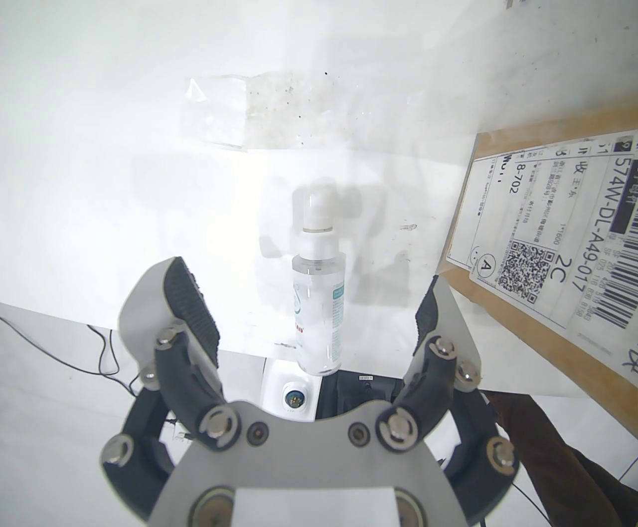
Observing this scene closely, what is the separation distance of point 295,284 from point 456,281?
11.8cm

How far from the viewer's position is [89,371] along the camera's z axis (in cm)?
97.7

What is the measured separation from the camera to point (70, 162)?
0.554 ft

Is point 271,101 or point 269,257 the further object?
point 269,257

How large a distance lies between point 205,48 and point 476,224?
21.3cm

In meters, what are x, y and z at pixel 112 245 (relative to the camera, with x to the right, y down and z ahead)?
(-0.165, -0.017, 0.192)

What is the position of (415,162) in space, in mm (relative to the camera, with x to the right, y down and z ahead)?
(77, -75, 171)

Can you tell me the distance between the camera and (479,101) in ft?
0.512

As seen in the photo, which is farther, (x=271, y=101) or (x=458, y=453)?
(x=271, y=101)

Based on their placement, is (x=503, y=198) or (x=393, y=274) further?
(x=393, y=274)

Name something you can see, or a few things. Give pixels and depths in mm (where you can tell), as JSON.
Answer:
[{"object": "shipping label", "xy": [548, 249], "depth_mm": 104}, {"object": "small clear spray bottle", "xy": [319, 309]}]

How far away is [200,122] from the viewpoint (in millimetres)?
162

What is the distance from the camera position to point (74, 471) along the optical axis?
1193 millimetres

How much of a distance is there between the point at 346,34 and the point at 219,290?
8.16 inches

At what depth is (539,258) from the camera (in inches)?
4.26

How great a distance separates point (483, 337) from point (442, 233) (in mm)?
116

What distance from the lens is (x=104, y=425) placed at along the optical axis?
1.084 m

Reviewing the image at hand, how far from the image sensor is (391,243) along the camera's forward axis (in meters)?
0.191
